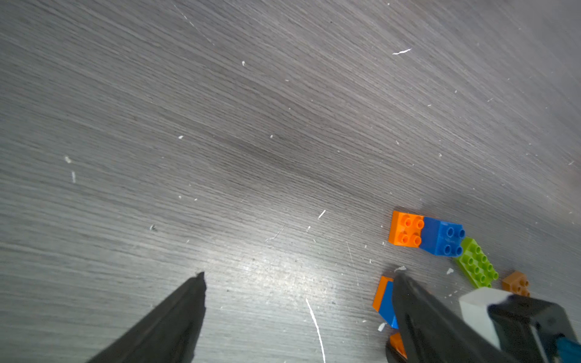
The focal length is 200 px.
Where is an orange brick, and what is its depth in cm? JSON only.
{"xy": [406, 223], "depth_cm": 20.7}
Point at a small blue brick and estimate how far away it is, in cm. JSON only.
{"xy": [442, 235], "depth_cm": 19.6}
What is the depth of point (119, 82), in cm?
13.7
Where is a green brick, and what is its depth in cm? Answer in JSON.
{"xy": [473, 262], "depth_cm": 23.4}
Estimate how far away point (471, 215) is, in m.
0.250
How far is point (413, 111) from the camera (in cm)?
21.5
